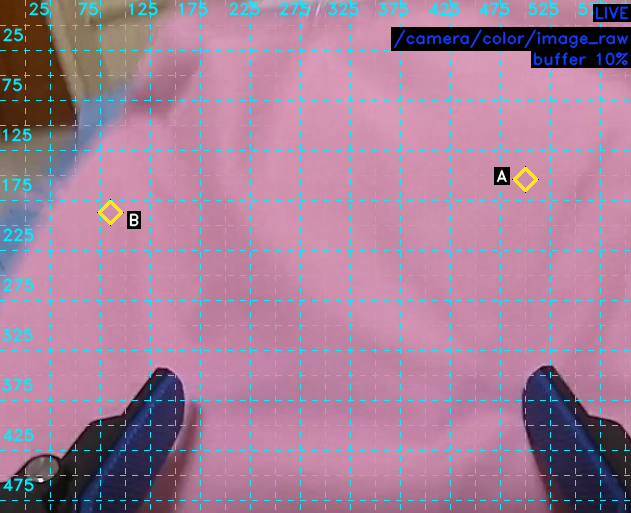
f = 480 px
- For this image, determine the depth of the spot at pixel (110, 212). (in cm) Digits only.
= 16.6
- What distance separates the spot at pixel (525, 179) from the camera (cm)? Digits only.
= 13.9
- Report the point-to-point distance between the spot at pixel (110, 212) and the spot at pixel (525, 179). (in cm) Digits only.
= 14.6
